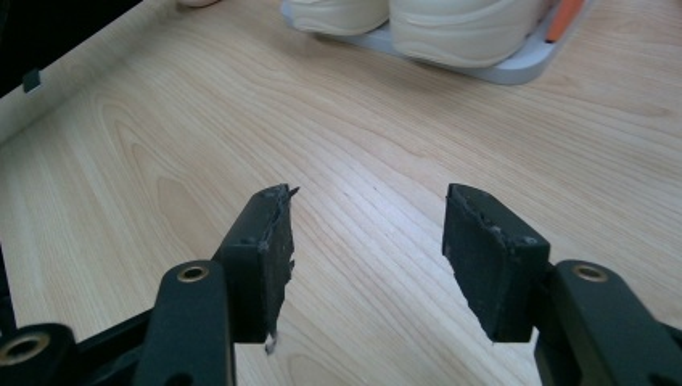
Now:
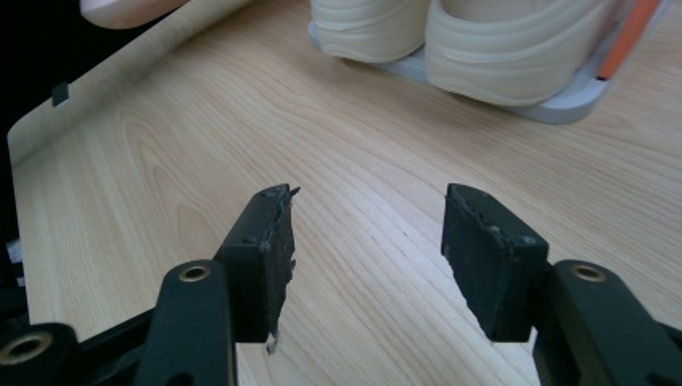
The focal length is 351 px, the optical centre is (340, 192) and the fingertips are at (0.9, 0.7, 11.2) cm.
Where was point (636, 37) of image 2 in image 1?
[579, 4]
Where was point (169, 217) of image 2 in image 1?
[149, 189]
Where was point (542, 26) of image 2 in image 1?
out of view
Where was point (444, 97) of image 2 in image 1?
[409, 65]
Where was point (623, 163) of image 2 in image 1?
[568, 115]
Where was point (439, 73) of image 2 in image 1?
[403, 39]
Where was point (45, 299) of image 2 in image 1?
[26, 273]
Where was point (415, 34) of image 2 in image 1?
[381, 7]
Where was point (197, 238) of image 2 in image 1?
[177, 206]
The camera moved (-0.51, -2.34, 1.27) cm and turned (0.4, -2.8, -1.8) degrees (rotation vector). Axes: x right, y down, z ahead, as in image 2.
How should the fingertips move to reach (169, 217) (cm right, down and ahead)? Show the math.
Same point in image 1: (149, 189)
Lens distortion: small
Corrected for the turn = (149, 189) rotated by (-0.4, 2.8, 1.8) degrees = (171, 186)
Disparity in y = 186 - 217 = -31 px
Pixels from centre = 186 - 192 = -6 px
Depth = (focal length × move down - pixels from centre × move ahead) / disparity = (351 × (-2.34) - (-6) × 1.27) / (-31) = (-821.34 - (-7.62)) / (-31) = -813.72 / (-31) = 26.2 cm
Right of the camera = (x - centre x) × depth / focal length = (169 - 340) × 26.2 / 351 = -12.8 cm
Down from the camera = (y - centre y) × depth / focal length = (217 - 192) × 26.2 / 351 = 1.9 cm
From the fingertips = (right, down, depth) - fingertips = (-12.8, 1.9, 26.2) - (0.9, 0.7, 11.2) = (-13.7, 1.2, 15.0) cm
Between the fingers? no
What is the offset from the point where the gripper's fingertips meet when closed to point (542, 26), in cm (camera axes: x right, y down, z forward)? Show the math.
Same point in image 1: out of view, so can't triangulate
Depth by eye ≈ 16.5 cm
Right of the camera = (x - centre x) × depth / focal length = (542 - 340) × 16.5 / 351 = 9.5 cm
Down from the camera = (y - centre y) × depth / focal length = (26 - 192) × 16.5 / 351 = -7.8 cm
From the fingertips = (right, down, depth) - fingertips = (9.5, -7.8, 16.5) - (0.9, 0.7, 11.2) = (8.6, -8.5, 5.3) cm
Between the fingers? no
